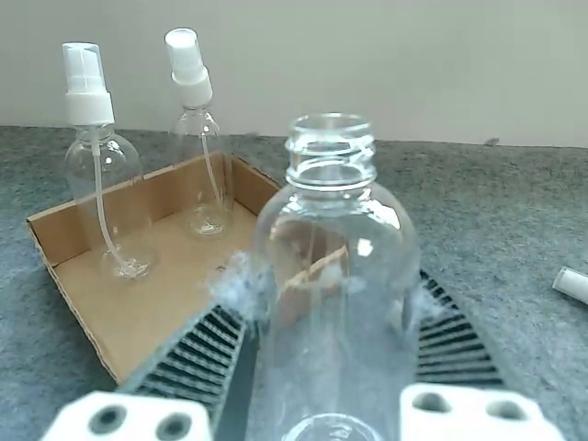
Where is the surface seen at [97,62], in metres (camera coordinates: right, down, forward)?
(-0.104, -0.084, 0.222)

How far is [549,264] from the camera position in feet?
1.03

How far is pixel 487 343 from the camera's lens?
0.09 metres

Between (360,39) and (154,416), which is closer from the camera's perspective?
(154,416)

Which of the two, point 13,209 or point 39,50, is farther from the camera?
point 39,50

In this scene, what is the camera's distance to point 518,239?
13.19 inches

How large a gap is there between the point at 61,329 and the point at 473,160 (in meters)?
0.40

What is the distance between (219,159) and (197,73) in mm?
61

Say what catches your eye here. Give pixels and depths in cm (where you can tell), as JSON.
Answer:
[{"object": "uncapped bottle", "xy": [334, 208]}, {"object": "cardboard box", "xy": [138, 308], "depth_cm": 26.5}]

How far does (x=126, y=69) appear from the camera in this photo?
42.5cm

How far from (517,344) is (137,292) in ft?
0.80

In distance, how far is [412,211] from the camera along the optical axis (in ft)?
1.18

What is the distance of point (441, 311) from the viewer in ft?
0.34

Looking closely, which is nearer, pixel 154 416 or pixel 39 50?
pixel 154 416

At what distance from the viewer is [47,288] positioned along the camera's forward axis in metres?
0.28

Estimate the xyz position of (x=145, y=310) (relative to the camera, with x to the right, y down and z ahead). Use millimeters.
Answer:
(-94, 57, 264)

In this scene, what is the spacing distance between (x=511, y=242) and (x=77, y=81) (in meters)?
0.32

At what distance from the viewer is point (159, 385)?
8.8 centimetres
